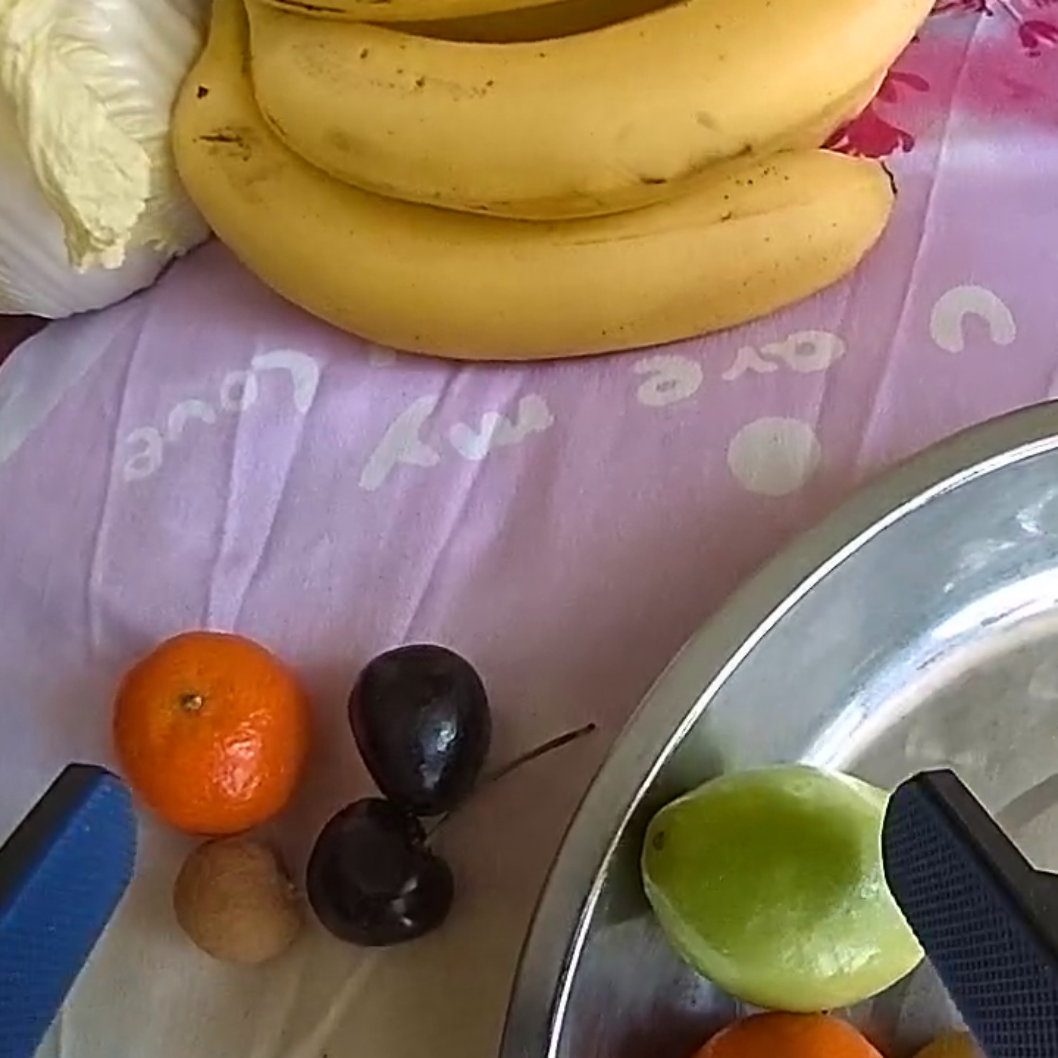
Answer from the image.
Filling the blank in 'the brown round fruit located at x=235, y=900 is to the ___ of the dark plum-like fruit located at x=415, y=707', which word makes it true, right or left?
Left
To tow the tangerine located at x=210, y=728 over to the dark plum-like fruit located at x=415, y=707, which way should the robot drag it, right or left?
Right
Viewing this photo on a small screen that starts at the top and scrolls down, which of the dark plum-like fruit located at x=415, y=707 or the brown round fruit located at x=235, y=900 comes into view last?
The brown round fruit
